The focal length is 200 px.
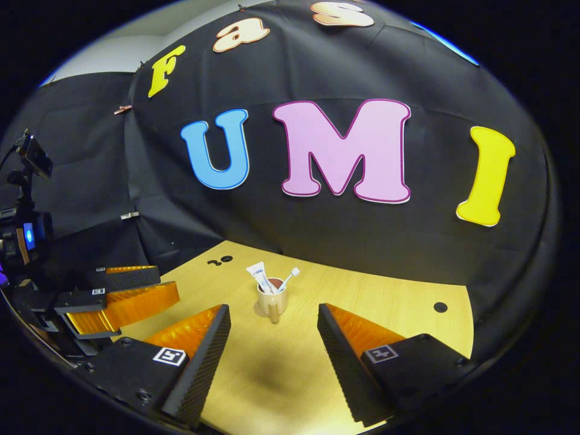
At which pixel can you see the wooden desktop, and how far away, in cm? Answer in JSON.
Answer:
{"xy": [367, 296], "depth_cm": 53.6}

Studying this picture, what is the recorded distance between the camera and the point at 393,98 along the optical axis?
1.109ft

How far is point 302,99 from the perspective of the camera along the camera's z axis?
1.429ft

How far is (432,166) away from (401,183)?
104mm

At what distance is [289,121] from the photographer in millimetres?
479

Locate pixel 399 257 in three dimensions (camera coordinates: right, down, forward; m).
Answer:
(0.346, 0.136, 0.532)

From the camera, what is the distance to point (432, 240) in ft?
1.455

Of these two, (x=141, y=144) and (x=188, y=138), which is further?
(x=141, y=144)

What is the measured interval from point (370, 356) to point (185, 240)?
43.59 inches

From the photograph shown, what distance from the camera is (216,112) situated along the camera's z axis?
53.7 centimetres

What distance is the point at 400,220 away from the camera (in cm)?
47.2

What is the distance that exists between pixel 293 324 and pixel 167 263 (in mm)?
944

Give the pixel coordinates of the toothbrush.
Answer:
(294, 272)

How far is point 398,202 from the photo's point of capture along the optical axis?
0.452 m

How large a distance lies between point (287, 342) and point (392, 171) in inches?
21.46

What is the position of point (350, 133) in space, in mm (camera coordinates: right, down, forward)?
(155, -239, 431)

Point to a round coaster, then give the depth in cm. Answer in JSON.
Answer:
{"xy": [258, 311], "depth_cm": 50.7}

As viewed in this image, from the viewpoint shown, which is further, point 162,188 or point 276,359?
point 162,188

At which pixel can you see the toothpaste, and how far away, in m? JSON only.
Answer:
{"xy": [258, 275], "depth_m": 0.466}

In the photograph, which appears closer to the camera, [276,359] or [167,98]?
[276,359]

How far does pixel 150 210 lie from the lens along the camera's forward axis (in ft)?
2.887
